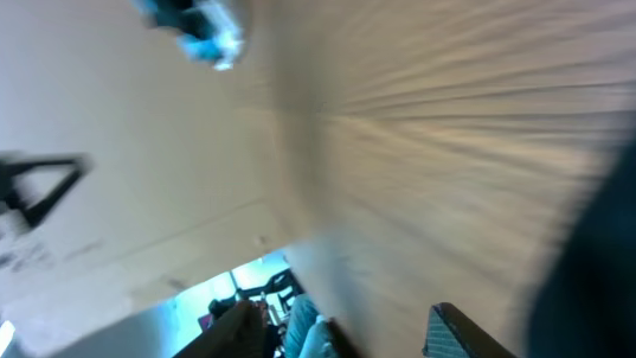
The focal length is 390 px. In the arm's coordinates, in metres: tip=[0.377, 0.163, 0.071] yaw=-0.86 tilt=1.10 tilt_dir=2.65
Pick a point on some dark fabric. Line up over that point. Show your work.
Dark fabric: pixel (627, 330)
Where the gripper would land: (583, 196)
Gap right in the image ~ 0.033 m
Gap up in the image ~ -0.034 m
Image right, in the arm's axes = (cos(yaw), sin(yaw)) = (cos(-0.86), sin(-0.86)) = (0.652, -0.758)
Image up, in the arm's axes = (-sin(yaw), cos(yaw)) = (0.758, 0.652)
Move = gap right * image right + gap up * image up = 0.033 * (0.652, -0.758) + (-0.034) * (0.758, 0.652) = (-0.004, -0.047) m
New position = tip + move = (0.377, 0.163) + (-0.004, -0.047) = (0.373, 0.116) m
Length of the move = sqrt((-0.004)**2 + (-0.047)**2) = 0.047 m
Lined up before moving (within 0.02 m)? 0.047 >= 0.02, so no
